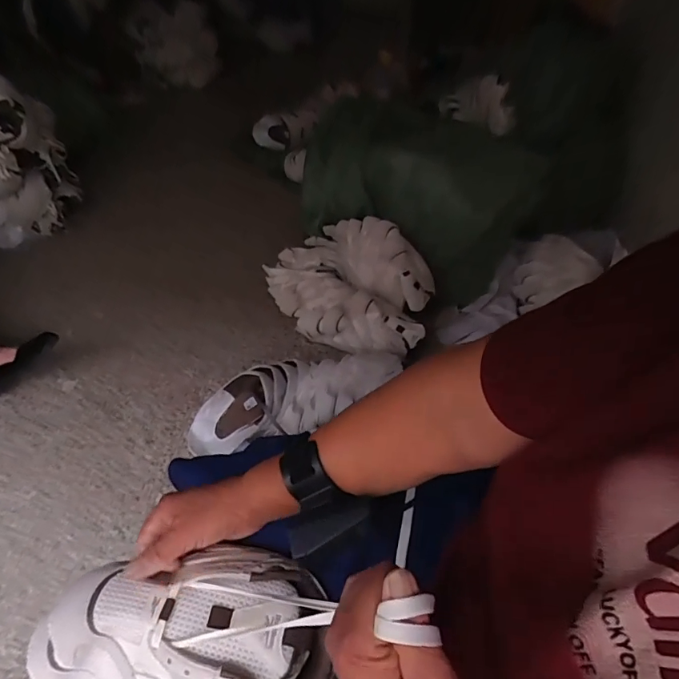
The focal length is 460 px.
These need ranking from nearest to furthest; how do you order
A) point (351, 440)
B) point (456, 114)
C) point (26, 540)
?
point (351, 440), point (26, 540), point (456, 114)

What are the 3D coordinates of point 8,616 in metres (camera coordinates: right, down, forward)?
(-0.545, 0.455, 0.753)

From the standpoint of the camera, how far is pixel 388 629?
0.218 m

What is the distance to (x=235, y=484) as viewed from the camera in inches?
15.37

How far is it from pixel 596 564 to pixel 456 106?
50.31 inches

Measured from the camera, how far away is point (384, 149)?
1115mm

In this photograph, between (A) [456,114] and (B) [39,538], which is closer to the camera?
(B) [39,538]

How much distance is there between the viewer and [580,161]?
1.114 meters

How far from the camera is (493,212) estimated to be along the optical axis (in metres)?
1.134

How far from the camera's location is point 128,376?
1.118 m

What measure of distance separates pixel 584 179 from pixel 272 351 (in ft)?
2.965

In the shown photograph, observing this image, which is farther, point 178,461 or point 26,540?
point 26,540

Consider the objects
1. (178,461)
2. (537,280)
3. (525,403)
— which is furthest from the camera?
(537,280)

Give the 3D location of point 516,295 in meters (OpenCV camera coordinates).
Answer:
(0.442, -0.109, 1.141)

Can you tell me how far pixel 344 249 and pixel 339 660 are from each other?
0.955 m

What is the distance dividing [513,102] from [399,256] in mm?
516

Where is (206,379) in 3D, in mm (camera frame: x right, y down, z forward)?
(-323, 98, 1110)

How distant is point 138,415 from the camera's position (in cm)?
103.7

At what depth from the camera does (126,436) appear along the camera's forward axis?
100.0 cm

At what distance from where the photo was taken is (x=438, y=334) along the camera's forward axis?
1.090m

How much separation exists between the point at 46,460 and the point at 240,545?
75.3 centimetres

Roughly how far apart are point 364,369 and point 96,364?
2.311 feet

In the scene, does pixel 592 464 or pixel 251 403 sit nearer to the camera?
pixel 592 464
